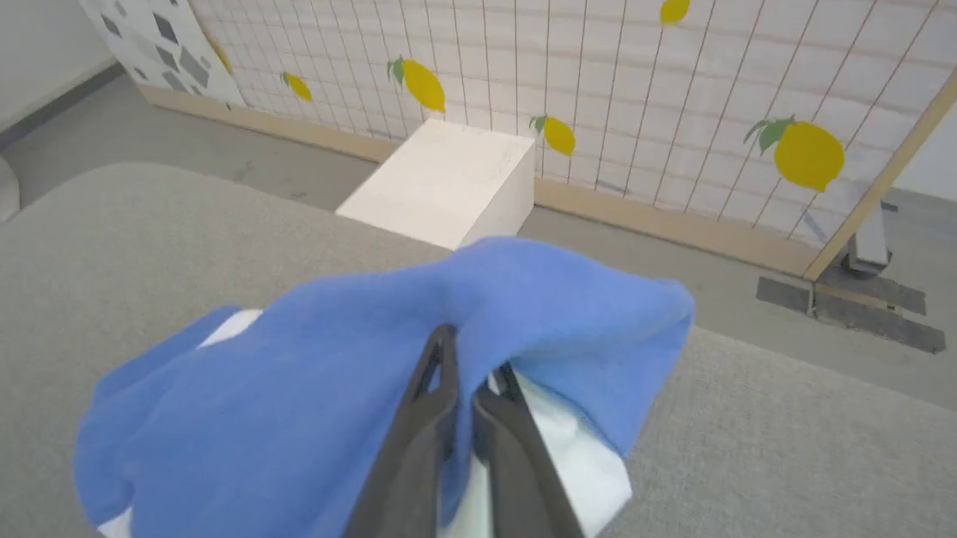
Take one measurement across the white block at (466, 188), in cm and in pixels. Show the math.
True size ≈ 28.9 cm
Edges: (376, 171), (533, 201)
Size in the image = √((533 - 376)² + (201 - 171)²) = 160 px
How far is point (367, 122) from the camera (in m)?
0.91
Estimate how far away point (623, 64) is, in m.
0.56
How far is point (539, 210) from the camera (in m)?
0.83
